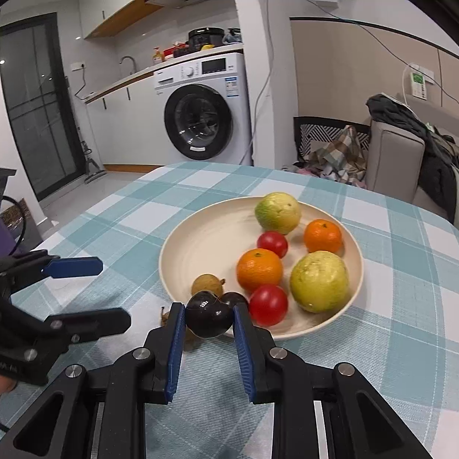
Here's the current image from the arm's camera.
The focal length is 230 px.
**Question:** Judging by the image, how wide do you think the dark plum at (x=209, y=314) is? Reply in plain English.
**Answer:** The dark plum at (x=209, y=314) has a width of 2.6 cm.

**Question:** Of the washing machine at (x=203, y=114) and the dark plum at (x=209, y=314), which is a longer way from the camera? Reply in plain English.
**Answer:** Between the washing machine at (x=203, y=114) and the dark plum at (x=209, y=314), the object deeper in the scene is the washing machine.

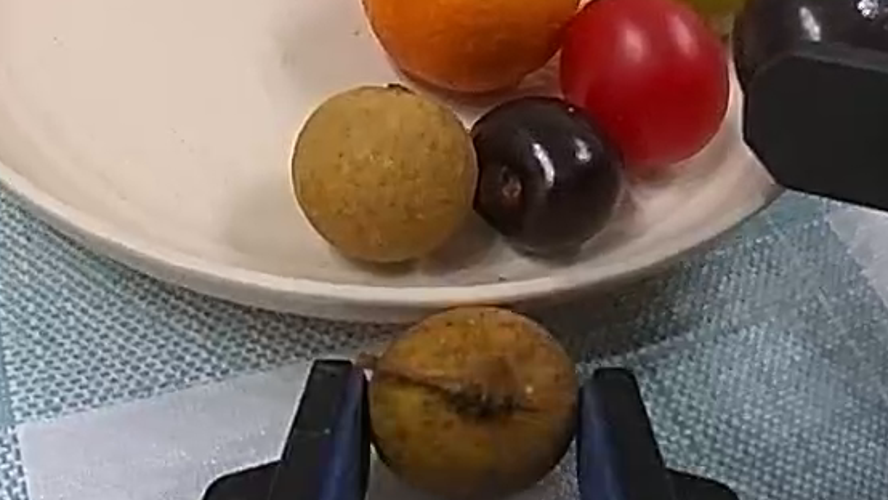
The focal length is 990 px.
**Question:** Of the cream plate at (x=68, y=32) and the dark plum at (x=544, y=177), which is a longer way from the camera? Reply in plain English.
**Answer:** Between the cream plate at (x=68, y=32) and the dark plum at (x=544, y=177), the object deeper in the scene is the cream plate.

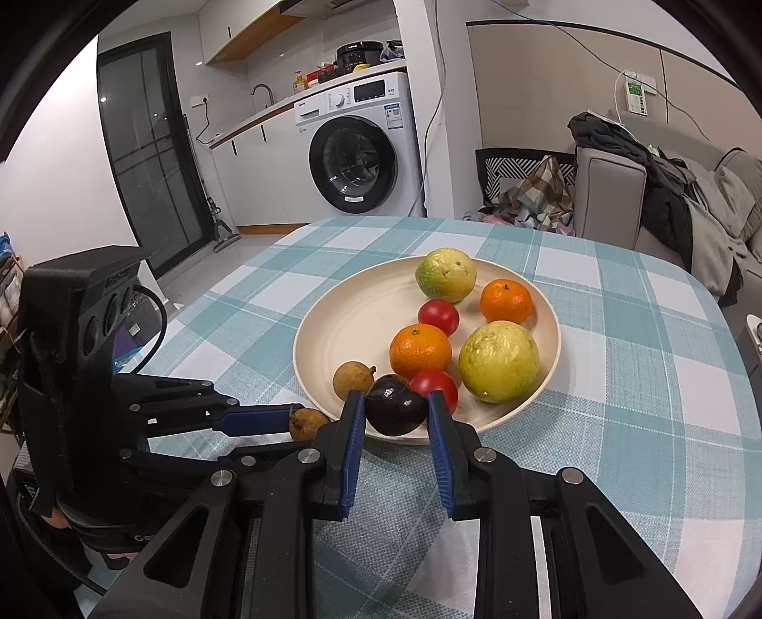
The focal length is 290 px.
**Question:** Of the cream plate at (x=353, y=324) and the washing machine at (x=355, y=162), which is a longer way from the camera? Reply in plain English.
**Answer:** Between the cream plate at (x=353, y=324) and the washing machine at (x=355, y=162), the object deeper in the scene is the washing machine.

